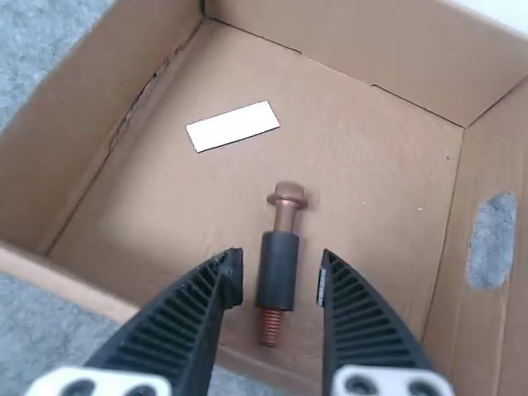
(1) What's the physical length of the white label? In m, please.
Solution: About 0.051 metres
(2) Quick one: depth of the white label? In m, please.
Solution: About 0.209 metres
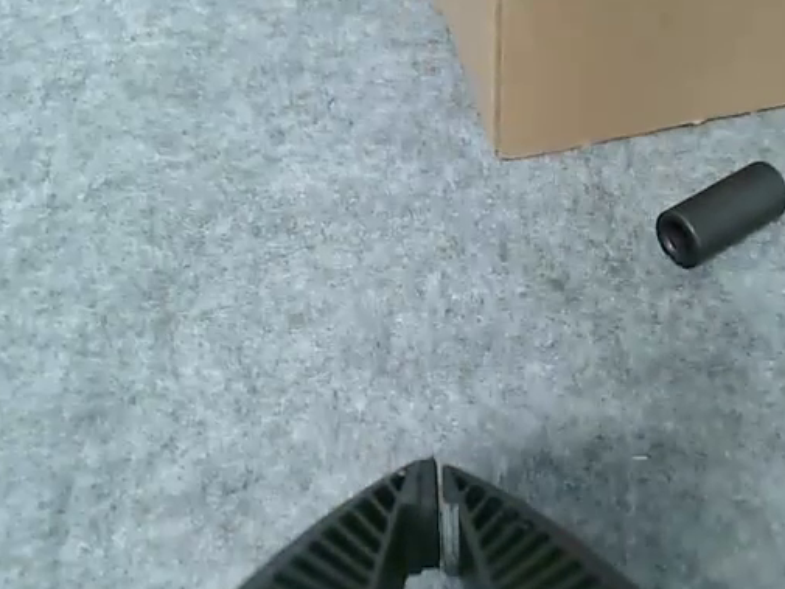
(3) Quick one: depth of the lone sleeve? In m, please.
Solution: About 0.196 metres
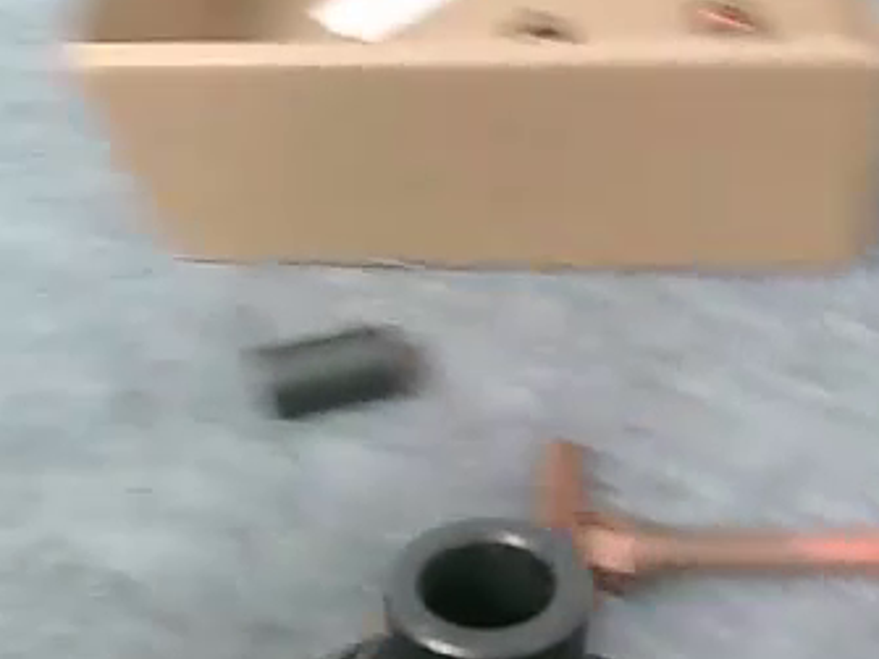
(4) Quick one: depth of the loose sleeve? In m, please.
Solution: About 0.286 metres
